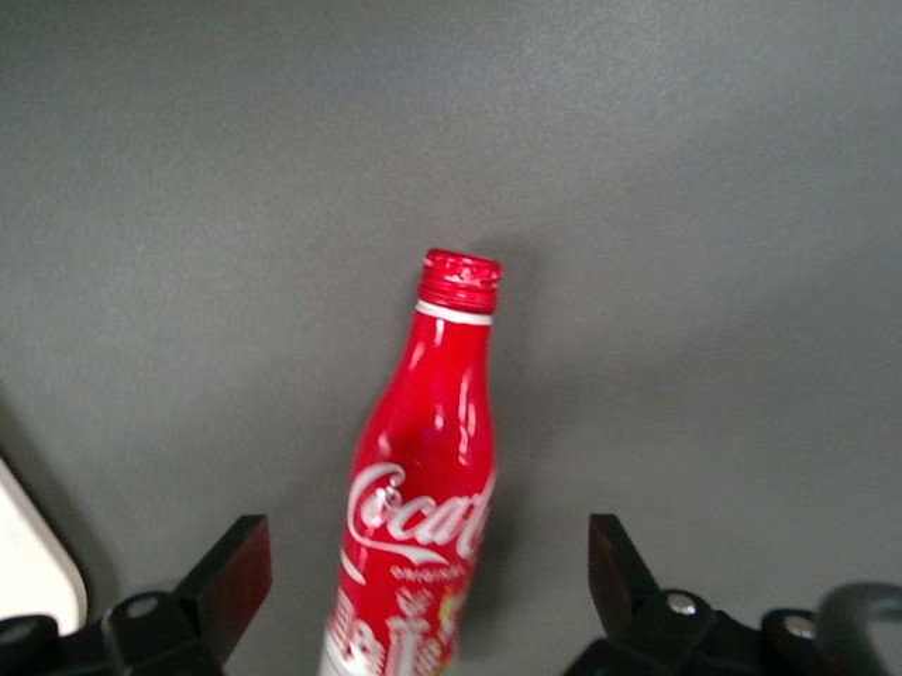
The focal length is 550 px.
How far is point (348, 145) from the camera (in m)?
0.202
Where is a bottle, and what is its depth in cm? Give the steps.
Position in the image: (424, 464)
Edge pixels: (355, 458), (494, 481)
Span in the image = √((494 - 355)² + (481 - 458)²) = 141 px
Real span ≈ 4.8 cm
Depth = focal length × real span / span in the image = 550 × 4.8 / 141 = 18.7 cm
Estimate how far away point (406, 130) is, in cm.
20.1
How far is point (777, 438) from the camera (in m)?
0.221
